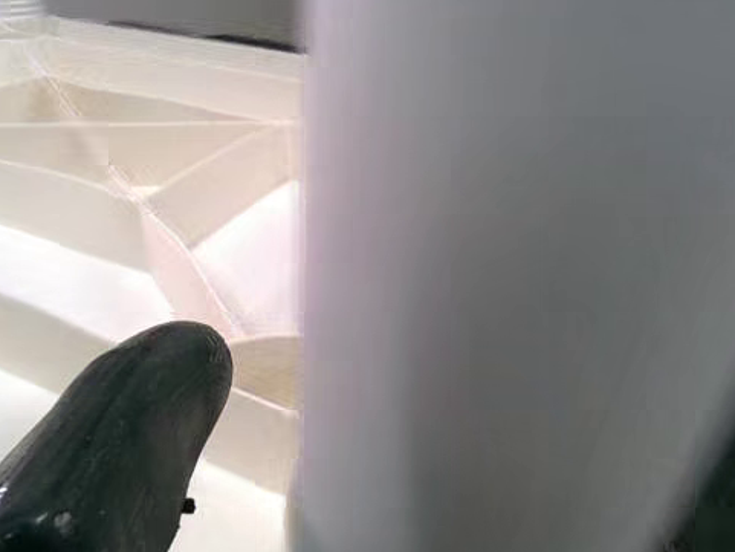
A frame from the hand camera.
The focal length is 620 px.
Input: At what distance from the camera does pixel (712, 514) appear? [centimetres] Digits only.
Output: 6.6
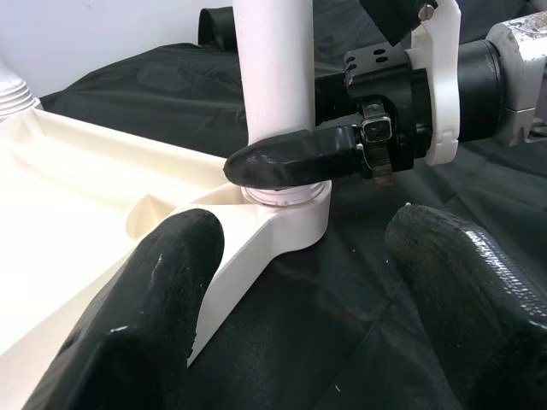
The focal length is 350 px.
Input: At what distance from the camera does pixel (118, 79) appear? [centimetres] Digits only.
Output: 43.7
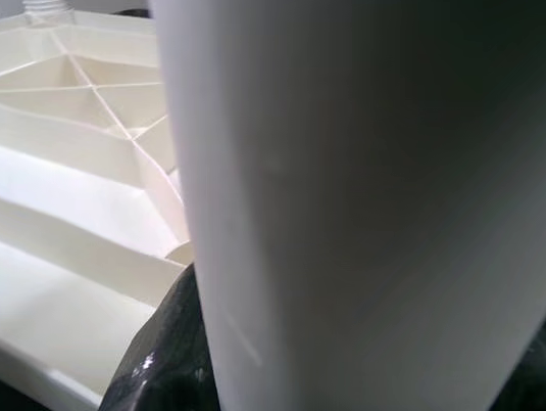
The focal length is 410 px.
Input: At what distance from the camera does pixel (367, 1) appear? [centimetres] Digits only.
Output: 3.9
